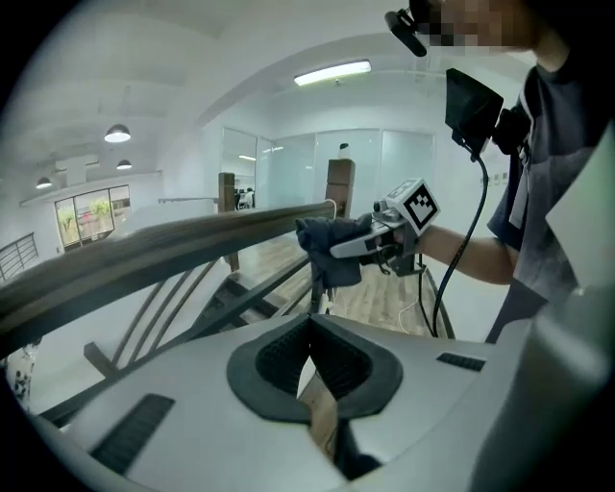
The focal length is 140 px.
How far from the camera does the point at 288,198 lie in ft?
10.406

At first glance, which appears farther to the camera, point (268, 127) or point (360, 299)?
point (268, 127)

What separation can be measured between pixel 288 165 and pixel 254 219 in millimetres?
3193

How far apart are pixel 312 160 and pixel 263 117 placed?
1604 mm

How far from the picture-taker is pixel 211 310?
1507 mm

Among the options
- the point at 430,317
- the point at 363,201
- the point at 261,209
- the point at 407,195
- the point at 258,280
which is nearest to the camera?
the point at 407,195

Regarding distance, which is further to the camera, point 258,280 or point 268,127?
point 268,127

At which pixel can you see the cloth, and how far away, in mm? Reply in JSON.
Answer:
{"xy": [327, 248], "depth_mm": 225}

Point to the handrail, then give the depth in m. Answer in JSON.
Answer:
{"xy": [193, 239], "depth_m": 0.180}

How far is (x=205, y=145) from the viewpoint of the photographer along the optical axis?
76.30 inches

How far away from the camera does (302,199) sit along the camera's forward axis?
3.002 m

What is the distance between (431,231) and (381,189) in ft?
7.963

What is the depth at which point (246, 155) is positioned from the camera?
2694 mm

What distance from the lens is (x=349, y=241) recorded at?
211 millimetres

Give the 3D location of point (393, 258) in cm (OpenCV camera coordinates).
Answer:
(14.4, 2.5, 22.6)

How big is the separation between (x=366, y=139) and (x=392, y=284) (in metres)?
2.380

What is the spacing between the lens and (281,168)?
309.0cm

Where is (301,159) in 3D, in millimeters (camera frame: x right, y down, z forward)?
(-157, -1787, 2783)

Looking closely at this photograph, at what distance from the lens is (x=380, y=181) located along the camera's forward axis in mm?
2185
